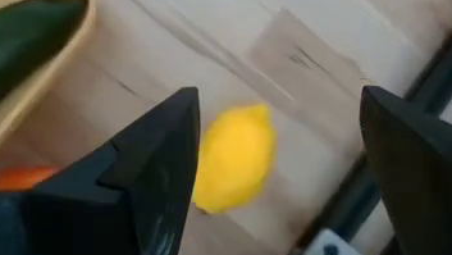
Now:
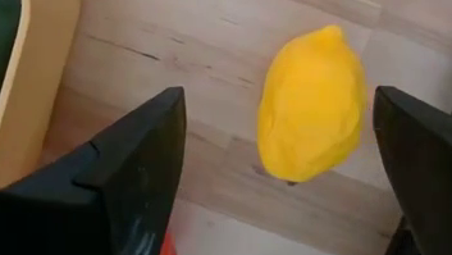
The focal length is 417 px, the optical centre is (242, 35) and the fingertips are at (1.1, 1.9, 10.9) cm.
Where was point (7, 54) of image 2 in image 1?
[27, 50]
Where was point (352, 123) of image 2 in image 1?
[259, 175]
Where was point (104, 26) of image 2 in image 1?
[102, 55]
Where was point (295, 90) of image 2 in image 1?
[228, 142]
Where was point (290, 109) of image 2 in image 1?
[221, 155]
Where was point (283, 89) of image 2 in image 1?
[221, 138]
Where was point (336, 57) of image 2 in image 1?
[262, 128]
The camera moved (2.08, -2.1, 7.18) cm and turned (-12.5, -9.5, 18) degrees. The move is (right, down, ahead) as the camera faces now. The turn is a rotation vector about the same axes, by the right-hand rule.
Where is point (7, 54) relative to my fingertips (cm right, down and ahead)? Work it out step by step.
In image 1: (27, 50)
Lens distortion: small
Without the rotation = (27, 50) rotated by (12.5, 9.5, -18) degrees = (108, 13)
Parallax in x = 108 - 7 = 101 px
Pixels from centre = 108 - 242 = -134 px
Depth = (focal length · move right - pixels from centre · move ahead) / parallax = (417 · 2.08 - (-134) · 7.18) / 101 = (867.36 - (-962.12)) / 101 = 1829.48 / 101 = 18.1 cm
Right of the camera = (x - centre x) · depth / focal length = (7 - 242) · 18.1 / 417 = -10.2 cm
Down from the camera = (y - centre y) · depth / focal length = (54 - 35) · 18.1 / 417 = 0.8 cm
From the fingertips = (right, down, depth) - fingertips = (-10.2, 0.8, 18.1) - (1.1, 1.9, 10.9) = (-11.3, -1.1, 7.2) cm
Between the fingers? no
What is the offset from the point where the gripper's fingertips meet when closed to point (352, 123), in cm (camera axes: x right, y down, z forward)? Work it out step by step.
In image 1: (259, 175)
Lens distortion: small
Without the rotation = (259, 175) rotated by (12.5, 9.5, -18) degrees = (354, 61)
Parallax in y = 61 - 123 = -62 px
Pixels from centre = 61 - 35 = 26 px
Depth = (focal length · move down - pixels from centre · move ahead) / parallax = (417 · (-2.1) - 26 · 7.18) / (-62) = (-875.7 - 186.68) / (-62) = -1062.38 / (-62) = 17.1 cm
Right of the camera = (x - centre x) · depth / focal length = (352 - 242) · 17.1 / 417 = 4.5 cm
Down from the camera = (y - centre y) · depth / focal length = (123 - 35) · 17.1 / 417 = 3.6 cm
From the fingertips = (right, down, depth) - fingertips = (4.5, 3.6, 17.1) - (1.1, 1.9, 10.9) = (3.4, 1.7, 6.2) cm
Between the fingers? no
